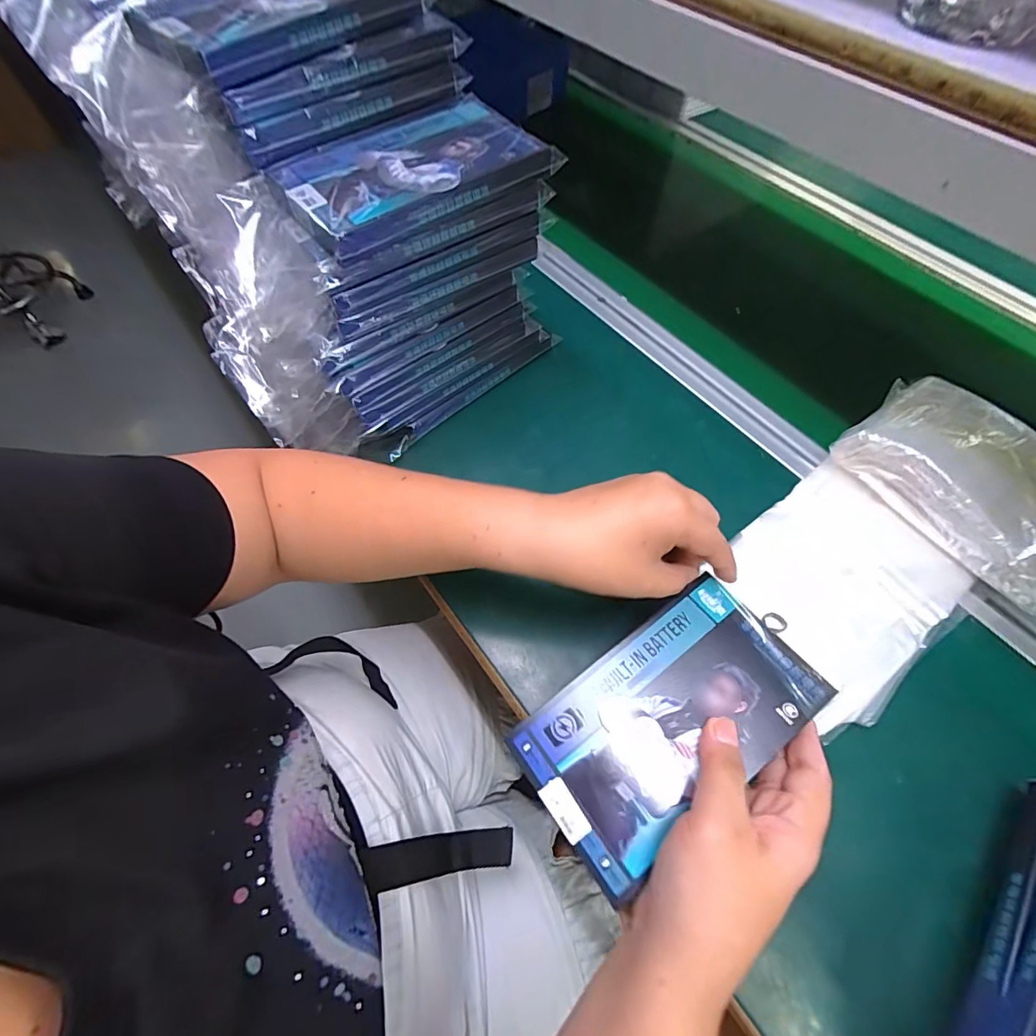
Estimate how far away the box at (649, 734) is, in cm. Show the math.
Opposite edges: (560, 831), (767, 625)
Actual span ≈ 16.4 cm
Span in pixels = √((767 - 560)² + (831 - 625)²) = 292 px
Focal length ≈ 470 px
Depth = focal length × actual span / span in pixels = 470 × 16.4 / 292 = 26.4 cm
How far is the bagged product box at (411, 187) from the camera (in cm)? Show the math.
Opposite edges: (295, 216), (524, 129)
Actual span ≈ 16.5 cm
Span in pixels = √((524 - 295)² + (216 - 129)²) = 245 px
Depth = focal length × actual span / span in pixels = 470 × 16.5 / 245 = 31.7 cm
